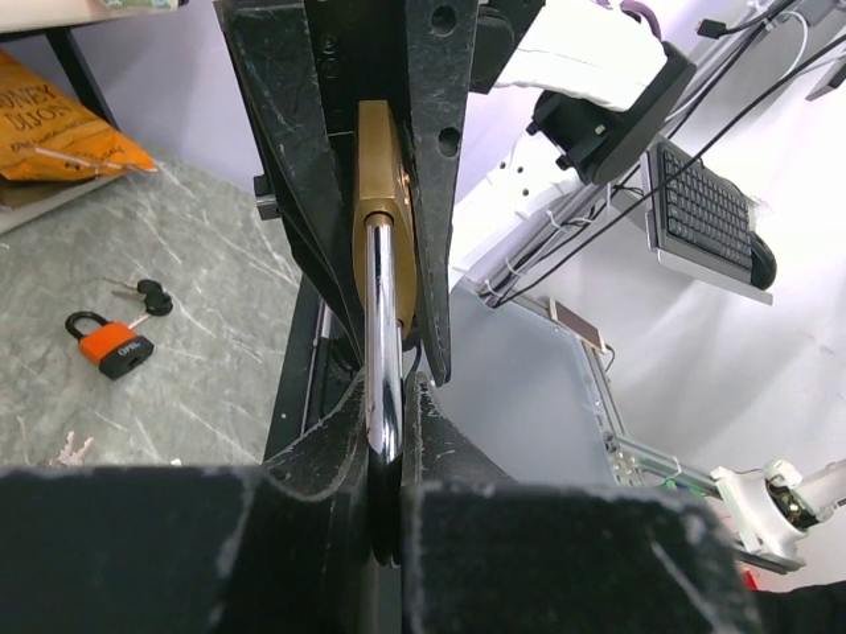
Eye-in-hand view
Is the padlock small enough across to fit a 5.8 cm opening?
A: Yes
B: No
A

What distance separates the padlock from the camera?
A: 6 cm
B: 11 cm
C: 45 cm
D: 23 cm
C

